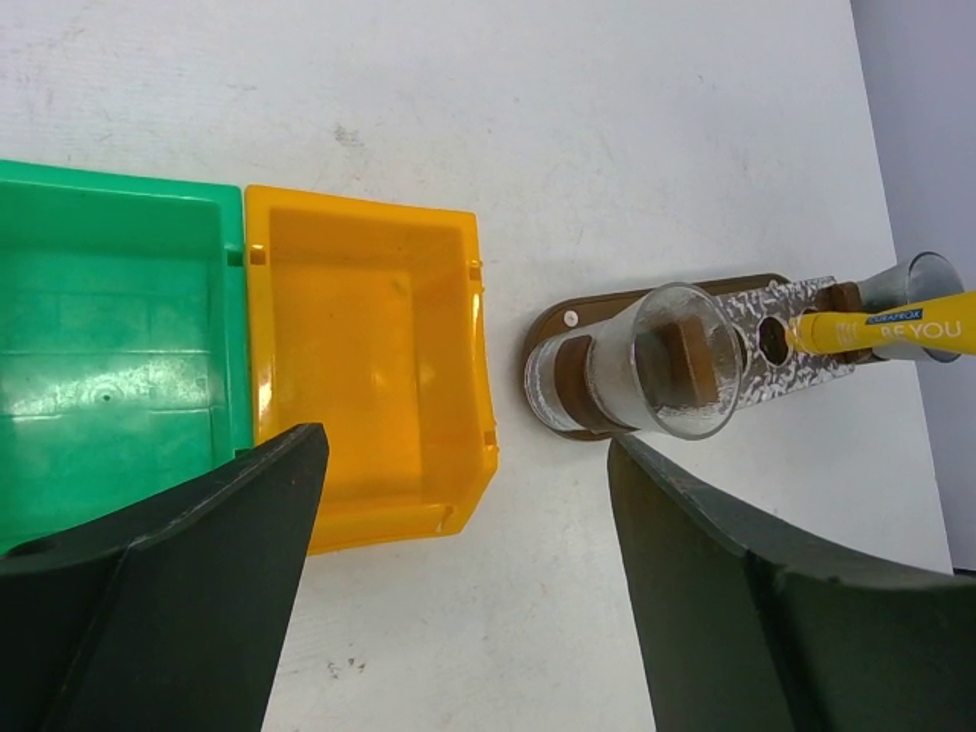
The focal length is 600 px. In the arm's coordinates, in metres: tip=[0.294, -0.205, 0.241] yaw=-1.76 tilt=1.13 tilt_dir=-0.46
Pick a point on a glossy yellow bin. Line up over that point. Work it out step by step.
Glossy yellow bin: at (363, 290)
Spot straight below the gripper: (291, 462)
Gap right in the picture: about 0.036 m
Gap up in the picture: about 0.106 m
Picture right, in the arm's axes = (cos(yaw), sin(yaw)) = (cos(-1.76), sin(-1.76)) = (-0.188, -0.982)
Picture up, in the arm's axes = (-sin(yaw), cos(yaw)) = (0.982, -0.188)
Move = gap right * picture right + gap up * picture up = 0.036 * (-0.188, -0.982) + 0.106 * (0.982, -0.188) = (0.097, -0.055) m
New position = tip + move = (0.294, -0.205) + (0.097, -0.055) = (0.391, -0.260) m
Length of the move = sqrt(0.097^2 + (-0.055)^2) = 0.112 m
Lined up before the move (within 0.02 m)? 0.112 >= 0.02, so no
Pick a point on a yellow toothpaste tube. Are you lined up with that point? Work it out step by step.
Yellow toothpaste tube: at (940, 324)
Spot straight below the gripper: (291, 462)
Gap right in the picture: about 0.329 m
Gap up in the picture: about 0.082 m
Picture right, in the arm's axes = (cos(yaw), sin(yaw)) = (cos(-1.76), sin(-1.76)) = (-0.188, -0.982)
Picture up, in the arm's axes = (-sin(yaw), cos(yaw)) = (0.982, -0.188)
Move = gap right * picture right + gap up * picture up = 0.329 * (-0.188, -0.982) + 0.082 * (0.982, -0.188) = (0.019, -0.338) m
New position = tip + move = (0.294, -0.205) + (0.019, -0.338) = (0.313, -0.543) m
Length of the move = sqrt(0.019^2 + (-0.338)^2) = 0.339 m
Lined up (within 0.02 m)? 0.339 >= 0.02, so no
